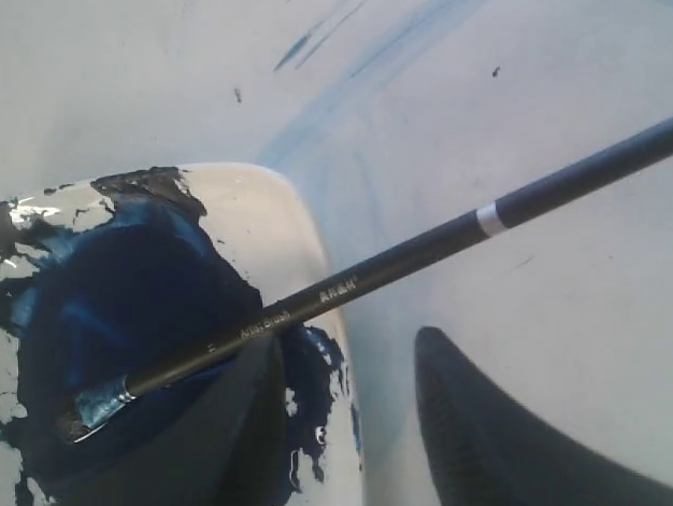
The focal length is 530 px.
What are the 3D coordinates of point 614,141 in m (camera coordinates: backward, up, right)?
(-0.173, 0.036, 0.091)

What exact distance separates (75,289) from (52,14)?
0.527 ft

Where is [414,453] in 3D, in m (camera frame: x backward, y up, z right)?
(-0.210, -0.077, 0.030)

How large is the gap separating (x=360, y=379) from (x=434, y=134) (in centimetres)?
10.3

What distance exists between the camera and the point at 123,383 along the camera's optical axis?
254mm

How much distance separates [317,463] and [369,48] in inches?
6.75

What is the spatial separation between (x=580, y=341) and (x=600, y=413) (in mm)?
24

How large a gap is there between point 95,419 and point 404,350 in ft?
0.544

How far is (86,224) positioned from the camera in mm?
269

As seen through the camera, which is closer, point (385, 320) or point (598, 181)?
point (598, 181)

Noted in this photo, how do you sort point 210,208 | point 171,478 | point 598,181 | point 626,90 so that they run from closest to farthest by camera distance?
1. point 171,478
2. point 598,181
3. point 626,90
4. point 210,208

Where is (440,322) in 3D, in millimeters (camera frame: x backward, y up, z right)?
(-203, -26, 39)

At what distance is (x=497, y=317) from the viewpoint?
0.193m

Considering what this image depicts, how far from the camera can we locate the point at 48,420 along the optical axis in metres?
0.293

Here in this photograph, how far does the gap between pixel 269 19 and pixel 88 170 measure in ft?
0.444

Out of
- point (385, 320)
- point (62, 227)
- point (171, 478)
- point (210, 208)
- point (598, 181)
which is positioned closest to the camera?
point (171, 478)

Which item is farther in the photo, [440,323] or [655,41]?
[440,323]

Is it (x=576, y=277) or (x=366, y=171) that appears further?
(x=366, y=171)

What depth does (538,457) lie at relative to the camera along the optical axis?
69mm

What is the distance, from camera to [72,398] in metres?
0.284

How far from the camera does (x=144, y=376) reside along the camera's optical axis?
24.1 cm

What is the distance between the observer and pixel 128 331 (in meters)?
0.266

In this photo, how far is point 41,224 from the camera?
10.79 inches
